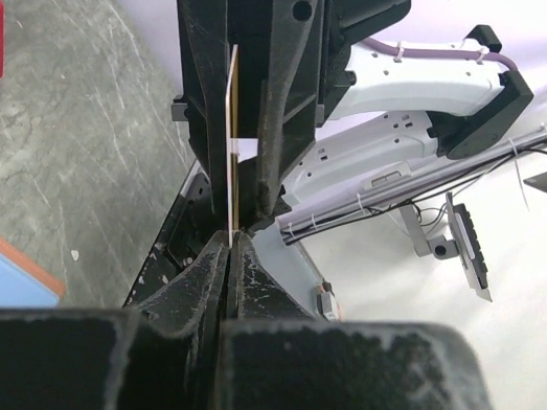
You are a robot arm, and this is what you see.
The surface at (38, 228) lies at a distance from the surface at (495, 320) of about 119.9 centimetres.
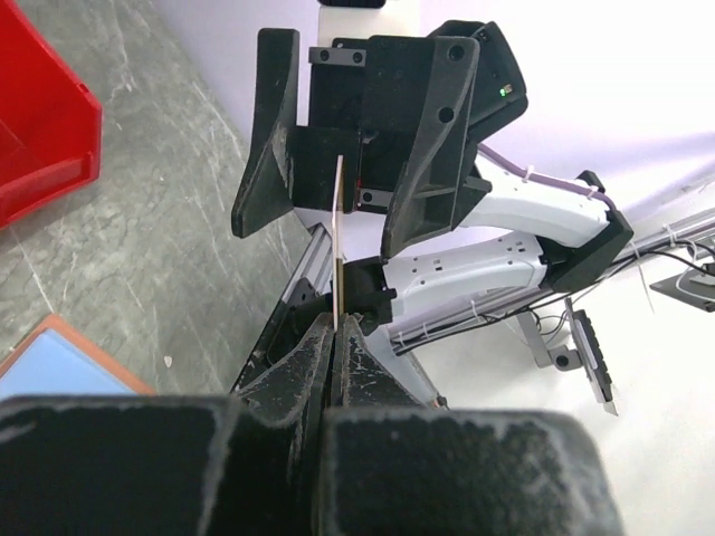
The surface at (145, 268) lies at a distance from the surface at (38, 254) of about 9.7 centimetres.
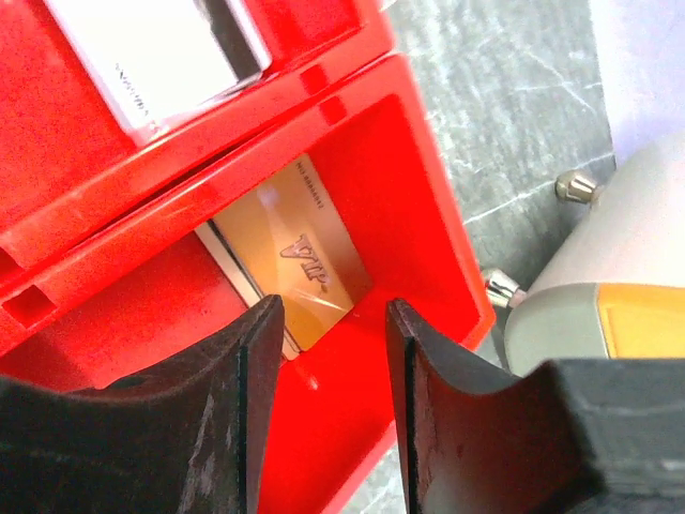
The surface at (170, 481) lies at a distance from the surface at (305, 189) of about 15.4 centimetres.
